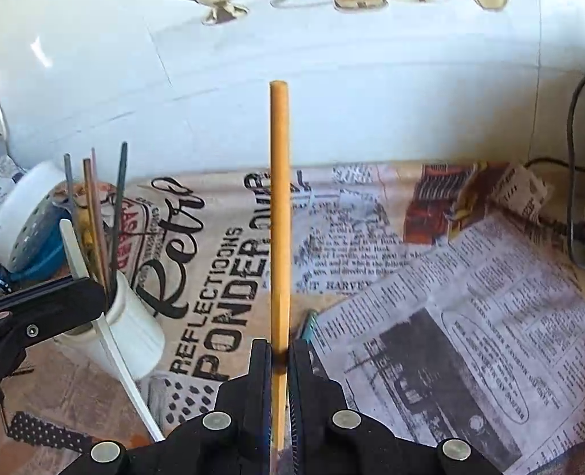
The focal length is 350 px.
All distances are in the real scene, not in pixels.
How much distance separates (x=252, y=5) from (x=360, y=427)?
38.5 cm

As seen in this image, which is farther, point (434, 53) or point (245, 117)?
point (245, 117)

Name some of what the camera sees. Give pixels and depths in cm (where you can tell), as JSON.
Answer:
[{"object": "tan wooden chopstick", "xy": [280, 200]}, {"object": "newspaper", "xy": [455, 315], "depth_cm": 30.4}, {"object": "white stick", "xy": [122, 372]}, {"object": "bluish stick", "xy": [307, 324], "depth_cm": 33.5}]

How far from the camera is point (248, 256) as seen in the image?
1.390 feet

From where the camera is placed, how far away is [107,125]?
0.46m

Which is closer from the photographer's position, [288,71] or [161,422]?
[161,422]

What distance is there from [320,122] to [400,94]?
10.2 centimetres

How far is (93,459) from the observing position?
0.06 metres

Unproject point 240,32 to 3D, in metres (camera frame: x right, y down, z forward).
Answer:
(-0.054, -0.229, 0.341)

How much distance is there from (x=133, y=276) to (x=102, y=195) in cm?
17.4

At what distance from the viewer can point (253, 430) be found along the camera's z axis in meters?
0.07

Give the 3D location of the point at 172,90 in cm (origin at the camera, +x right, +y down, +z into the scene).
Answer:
(-15.0, -19.1, 40.6)

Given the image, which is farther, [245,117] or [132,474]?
[245,117]

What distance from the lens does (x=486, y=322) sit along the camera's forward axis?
0.953 ft

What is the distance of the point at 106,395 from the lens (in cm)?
31.7

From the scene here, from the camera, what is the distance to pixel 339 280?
0.37 meters

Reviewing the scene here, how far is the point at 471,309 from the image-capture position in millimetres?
304

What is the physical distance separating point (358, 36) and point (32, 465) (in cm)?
59.9
